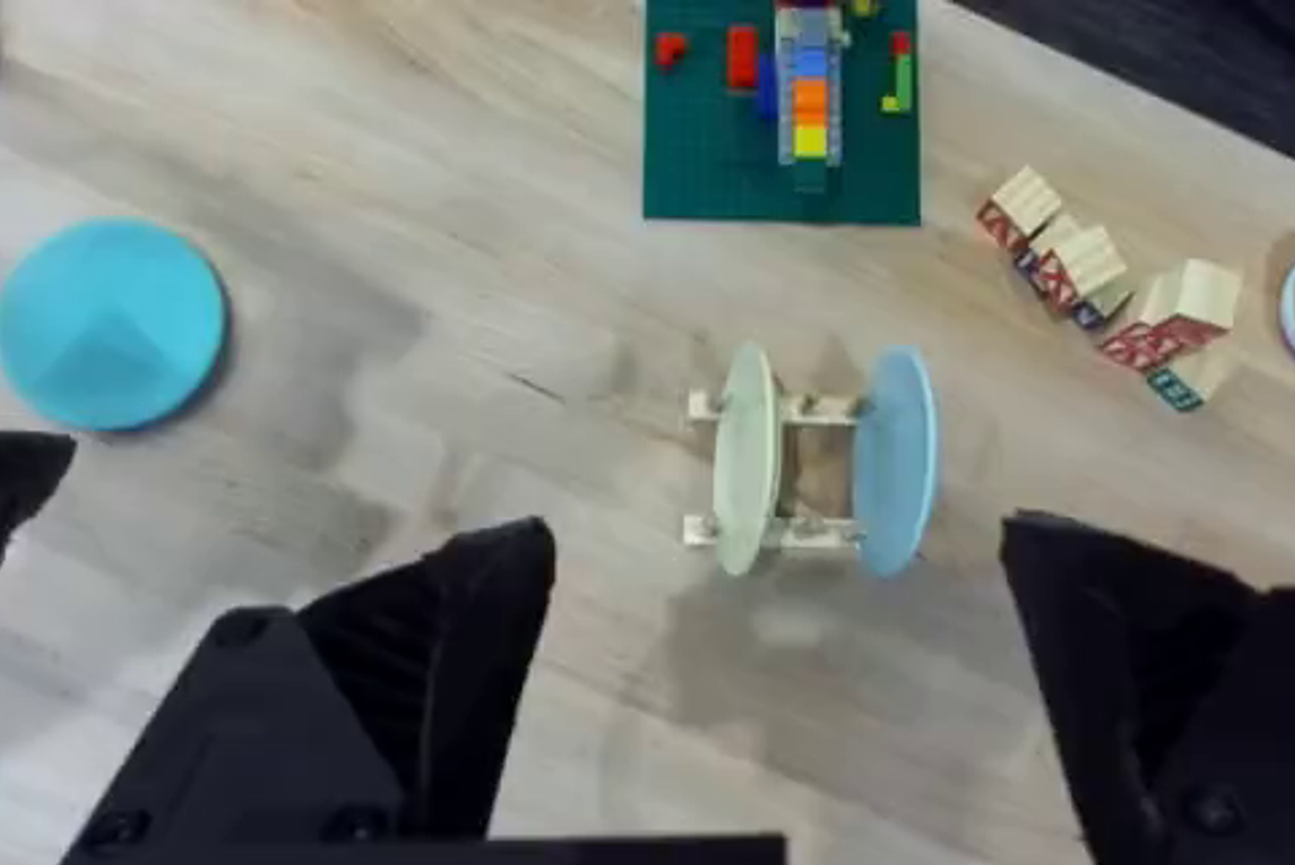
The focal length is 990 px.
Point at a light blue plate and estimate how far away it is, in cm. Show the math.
Pixel: (109, 338)
Edges: (111, 219), (111, 429)
Size in pixels = 429 − 219 = 210 px
Actual size ≈ 11.5 cm
Depth = focal length × actual size ÷ size in pixels = 990 × 11.5 ÷ 210 = 54.2 cm
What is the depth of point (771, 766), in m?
0.53
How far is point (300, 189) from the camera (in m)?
0.55
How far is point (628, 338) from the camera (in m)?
0.55
